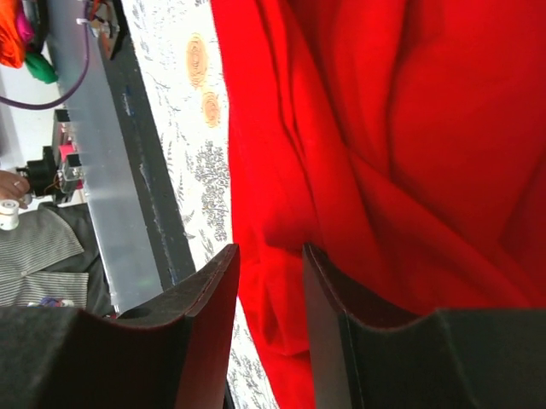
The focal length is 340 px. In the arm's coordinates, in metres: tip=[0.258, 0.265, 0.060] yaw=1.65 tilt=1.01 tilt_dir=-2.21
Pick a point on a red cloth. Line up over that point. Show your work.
Red cloth: pixel (387, 121)
Where the gripper would land: (277, 248)
Error right in the image ≈ 0.044 m
Error up in the image ≈ 0.057 m
Image right, in the arm's axes = (cos(yaw), sin(yaw)) = (cos(1.65), sin(1.65)) = (-0.079, 0.997)
Image up, in the arm's axes = (-sin(yaw), cos(yaw)) = (-0.997, -0.079)
Move = error right * image right + error up * image up = 0.044 * (-0.079, 0.997) + 0.057 * (-0.997, -0.079) = (-0.060, 0.039) m
Target = tip + move = (0.258, 0.265) + (-0.060, 0.039) = (0.198, 0.304) m
Length of the move = sqrt((-0.060)^2 + 0.039^2) = 0.072 m
Lined up before moving (within 0.02 m)? 0.072 >= 0.02, so no
